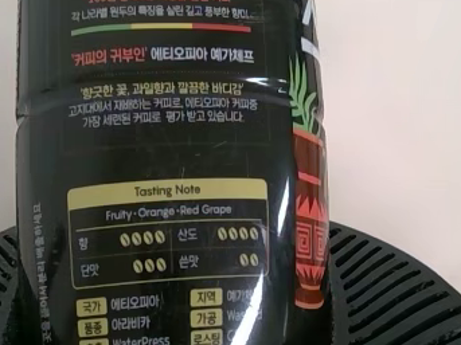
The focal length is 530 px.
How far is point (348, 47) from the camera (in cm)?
24.9
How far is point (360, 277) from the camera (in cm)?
10.0
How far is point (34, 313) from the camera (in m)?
0.090
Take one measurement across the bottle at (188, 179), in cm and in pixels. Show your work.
True size ≈ 5.6 cm
Endpoints: (17, 184), (327, 175)
Apparent size = √((327 − 17)² + (184 − 175)²) = 310 px
